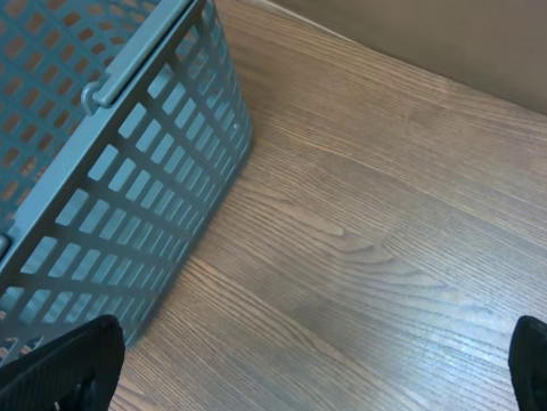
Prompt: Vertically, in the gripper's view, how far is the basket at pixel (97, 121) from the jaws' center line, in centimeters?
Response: up: 2.1 centimetres

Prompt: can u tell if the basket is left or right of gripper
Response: left

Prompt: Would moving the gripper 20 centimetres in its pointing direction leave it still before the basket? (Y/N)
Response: N

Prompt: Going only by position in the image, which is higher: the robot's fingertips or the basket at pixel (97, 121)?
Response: the basket at pixel (97, 121)

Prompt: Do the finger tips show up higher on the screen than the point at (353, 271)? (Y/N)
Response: N

